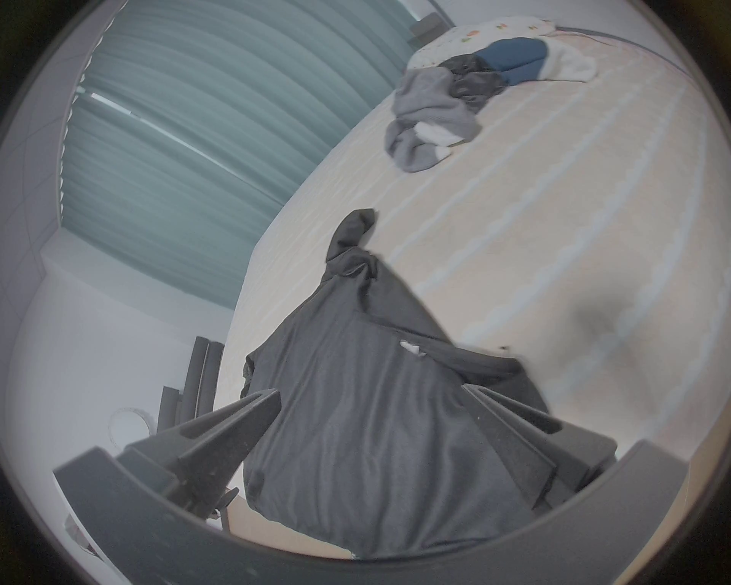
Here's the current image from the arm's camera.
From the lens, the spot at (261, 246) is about 44.4 in away.
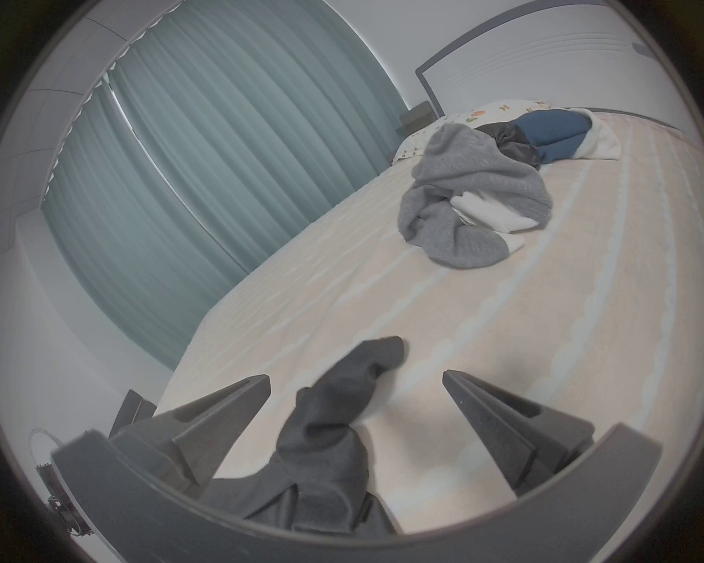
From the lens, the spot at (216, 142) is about 35.0 in away.
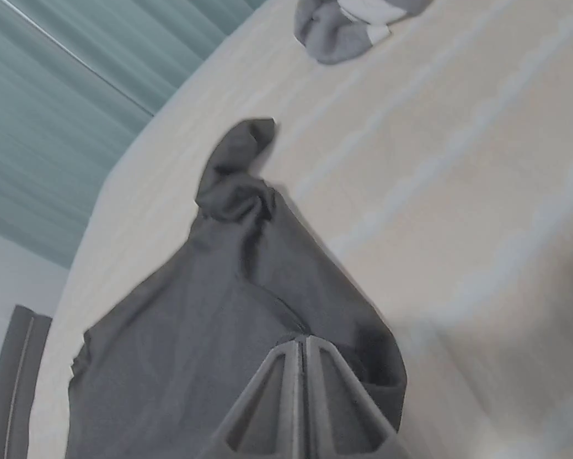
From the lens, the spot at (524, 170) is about 5.0 in away.
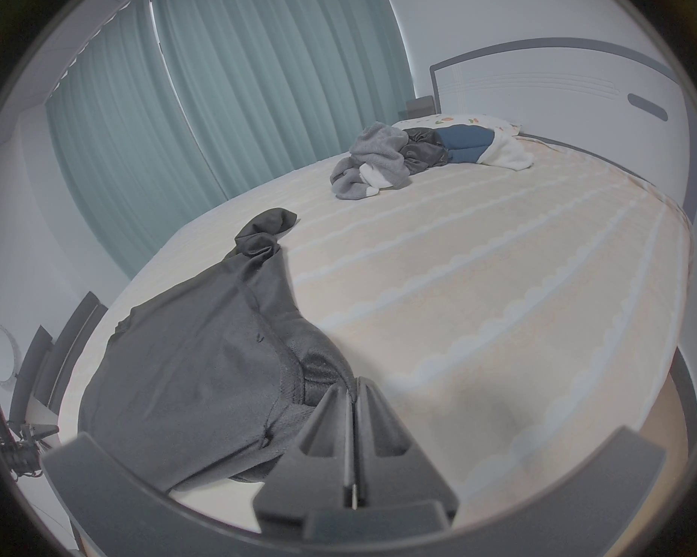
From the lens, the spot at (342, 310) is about 7.1 in away.
